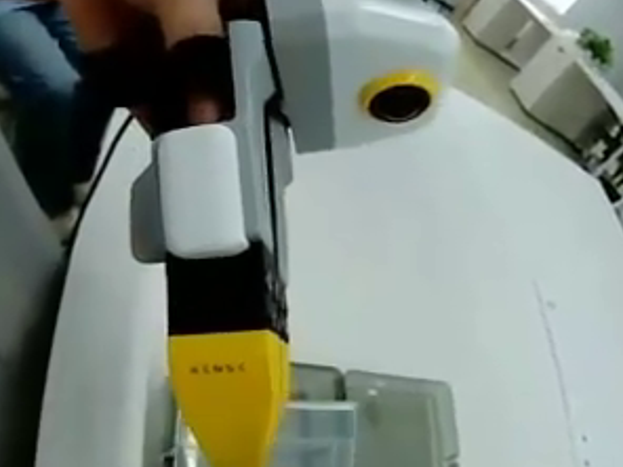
Q1. Is the point at (483, 9) less than 800 cm away from where the picture was taken?
A: No
B: Yes
A1. B

Q2. what is distance of the point at (461, 19) to the camera
A: 434.2 cm
B: 786.8 cm
A2. A

Q3. Camera distance of the point at (430, 219)?
A: 52.6 cm
B: 210.7 cm
C: 421.6 cm
D: 105.3 cm
A3. A

